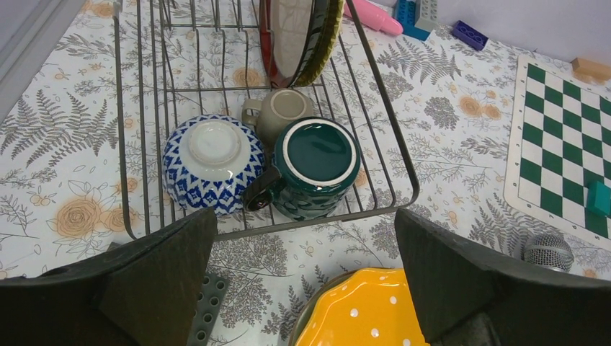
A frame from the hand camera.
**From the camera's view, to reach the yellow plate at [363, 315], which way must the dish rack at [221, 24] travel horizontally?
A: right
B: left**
A: right

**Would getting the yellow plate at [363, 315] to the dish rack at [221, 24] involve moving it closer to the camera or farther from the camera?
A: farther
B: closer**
A: farther

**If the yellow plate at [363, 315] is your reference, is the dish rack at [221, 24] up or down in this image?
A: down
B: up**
B: up

